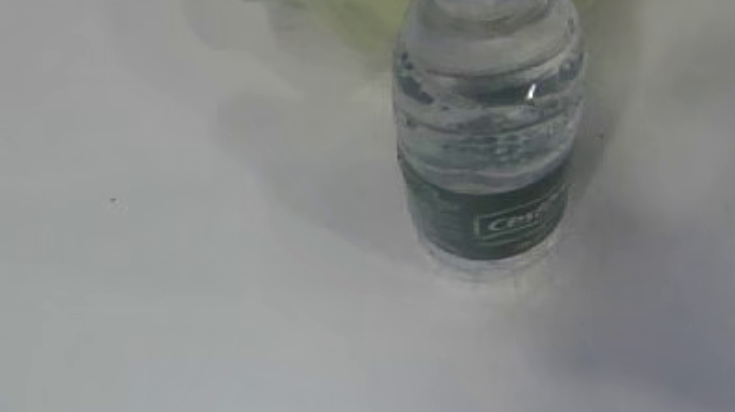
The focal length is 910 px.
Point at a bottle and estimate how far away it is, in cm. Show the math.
Location: (489, 90)
Opposite edges: (394, 75), (583, 75)
Size in the image = 583 - 394 = 189 px
True size: about 5.5 cm
Distance = focal length * true size / size in the image = 910 * 5.5 / 189 = 26.5 cm
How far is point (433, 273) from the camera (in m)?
0.382
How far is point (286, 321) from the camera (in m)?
0.391
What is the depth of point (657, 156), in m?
0.376
